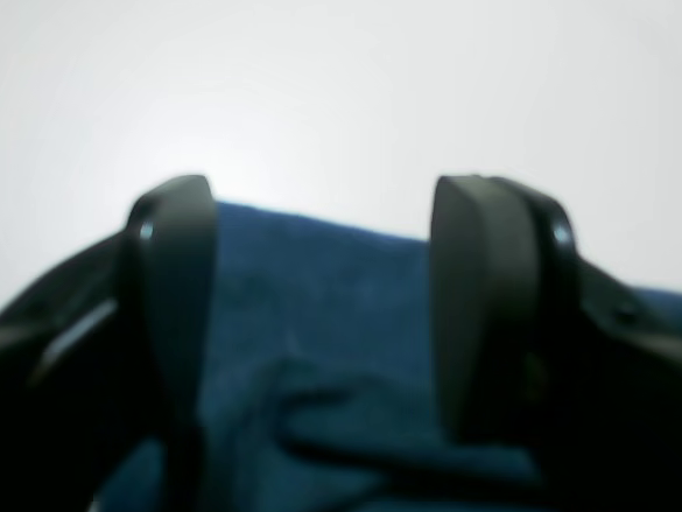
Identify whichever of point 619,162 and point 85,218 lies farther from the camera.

Point 619,162

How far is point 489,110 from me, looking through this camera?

Around 27.5 centimeters

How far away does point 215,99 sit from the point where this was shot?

Around 25.2 centimeters

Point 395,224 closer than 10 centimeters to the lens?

No

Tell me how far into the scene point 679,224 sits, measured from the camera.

Around 26.4 centimeters

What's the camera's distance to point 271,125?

Around 25.1 centimeters

